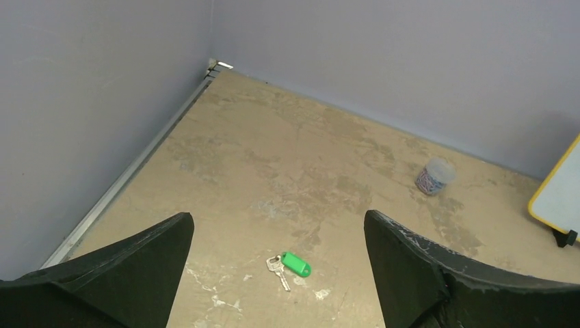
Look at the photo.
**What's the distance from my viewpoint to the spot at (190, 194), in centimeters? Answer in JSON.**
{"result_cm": 46.0}

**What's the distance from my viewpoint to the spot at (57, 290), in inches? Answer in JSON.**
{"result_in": 2.4}

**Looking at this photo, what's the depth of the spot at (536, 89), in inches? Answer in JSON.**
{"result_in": 24.8}

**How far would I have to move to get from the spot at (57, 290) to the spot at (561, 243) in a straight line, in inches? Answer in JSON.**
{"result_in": 31.8}

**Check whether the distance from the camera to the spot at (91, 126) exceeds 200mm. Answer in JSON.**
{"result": true}

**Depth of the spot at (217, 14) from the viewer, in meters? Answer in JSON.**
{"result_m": 0.661}

